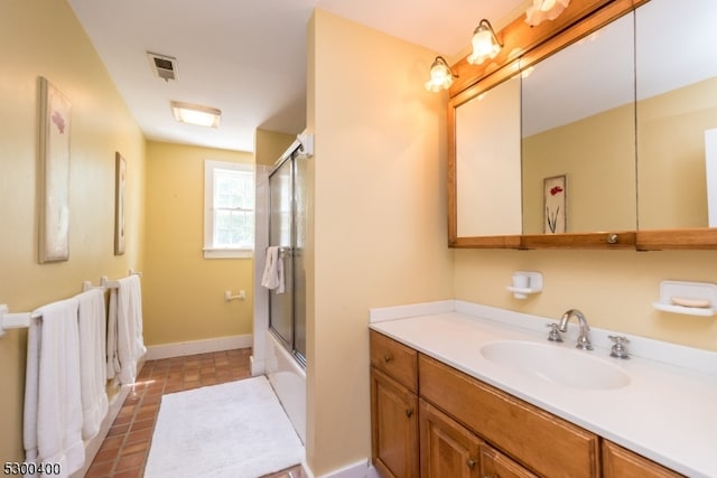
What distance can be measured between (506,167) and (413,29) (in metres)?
0.91

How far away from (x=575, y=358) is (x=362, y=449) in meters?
1.11

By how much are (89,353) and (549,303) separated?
213cm

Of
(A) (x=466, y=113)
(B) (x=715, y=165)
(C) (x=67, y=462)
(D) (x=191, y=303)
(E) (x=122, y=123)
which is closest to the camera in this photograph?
(B) (x=715, y=165)

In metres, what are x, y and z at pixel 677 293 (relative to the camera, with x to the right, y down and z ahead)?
(1.08, 0.19, 1.01)

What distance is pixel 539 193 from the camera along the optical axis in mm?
1387

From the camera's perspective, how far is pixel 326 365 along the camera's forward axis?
1487 millimetres

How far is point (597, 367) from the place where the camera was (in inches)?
42.6

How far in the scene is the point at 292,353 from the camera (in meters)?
2.17

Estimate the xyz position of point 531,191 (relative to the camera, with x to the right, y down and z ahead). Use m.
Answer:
(0.82, -0.22, 1.42)

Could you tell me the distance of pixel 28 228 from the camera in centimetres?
115

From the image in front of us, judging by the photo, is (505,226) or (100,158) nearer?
(505,226)

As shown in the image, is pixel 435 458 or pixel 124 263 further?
pixel 124 263

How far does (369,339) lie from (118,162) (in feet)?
7.25

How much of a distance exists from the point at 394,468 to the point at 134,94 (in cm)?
302

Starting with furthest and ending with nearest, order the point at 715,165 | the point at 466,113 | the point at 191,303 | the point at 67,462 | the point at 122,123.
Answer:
the point at 191,303, the point at 122,123, the point at 466,113, the point at 67,462, the point at 715,165

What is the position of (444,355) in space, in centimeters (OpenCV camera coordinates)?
(32, 44, 113)

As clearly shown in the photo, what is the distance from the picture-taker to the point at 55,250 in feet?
4.31

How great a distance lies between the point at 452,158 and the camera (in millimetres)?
1789

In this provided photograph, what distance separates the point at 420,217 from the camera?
1764 millimetres

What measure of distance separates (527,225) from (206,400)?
2658 millimetres

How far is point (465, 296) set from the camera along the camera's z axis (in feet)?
5.96
